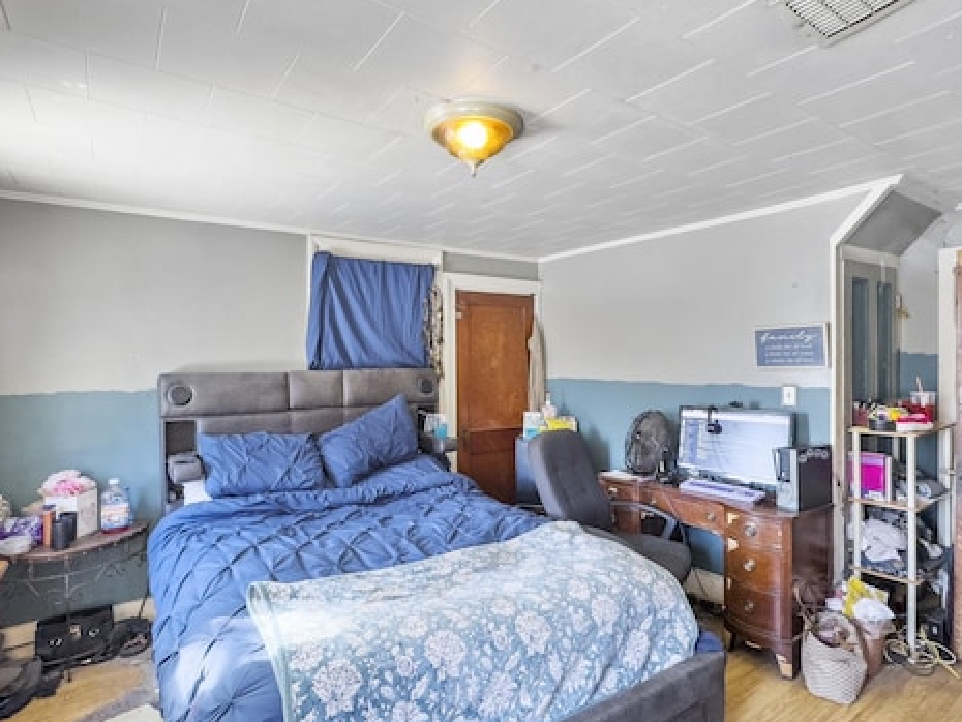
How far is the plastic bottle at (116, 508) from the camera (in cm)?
331.2
